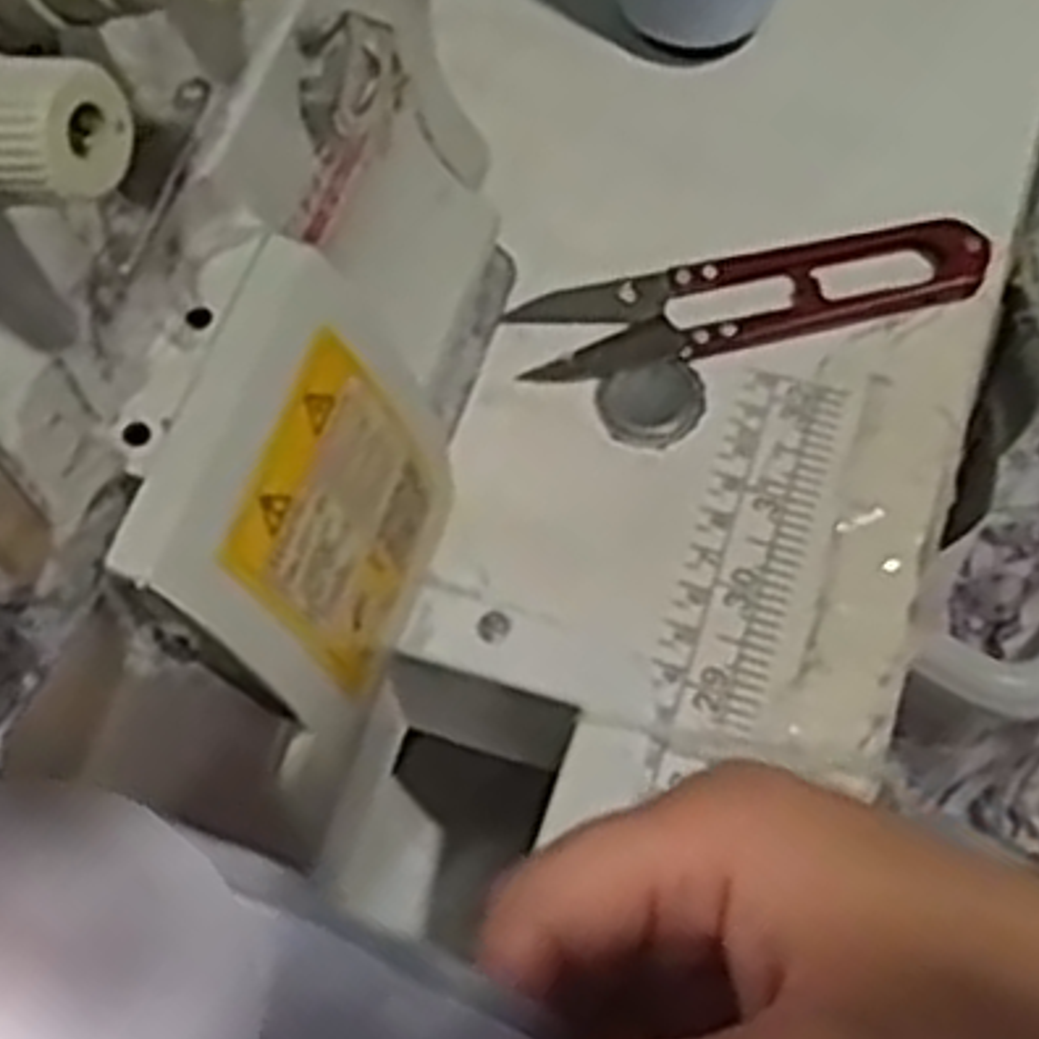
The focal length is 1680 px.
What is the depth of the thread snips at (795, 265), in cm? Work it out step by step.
Endpoints: (501, 324), (978, 231)
Real size ≈ 12.0 cm
Apparent size = √((978 − 501)² + (324 − 231)²) = 486 px
Distance from the camera = focal length × real size ÷ apparent size = 1680 × 12.0 ÷ 486 = 41.5 cm
